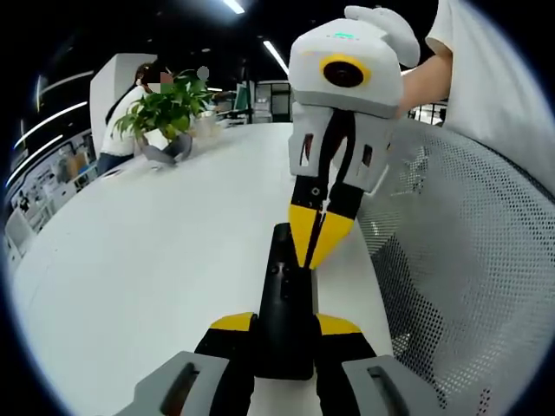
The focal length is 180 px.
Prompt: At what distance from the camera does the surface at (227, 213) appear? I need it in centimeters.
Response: 24.1

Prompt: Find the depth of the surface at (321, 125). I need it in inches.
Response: 4.8

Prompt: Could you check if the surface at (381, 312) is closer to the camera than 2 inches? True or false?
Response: false

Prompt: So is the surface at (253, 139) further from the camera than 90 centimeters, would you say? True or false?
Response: false

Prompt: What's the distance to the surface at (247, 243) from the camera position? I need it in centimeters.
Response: 19.4

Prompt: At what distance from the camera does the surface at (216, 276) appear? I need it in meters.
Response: 0.157

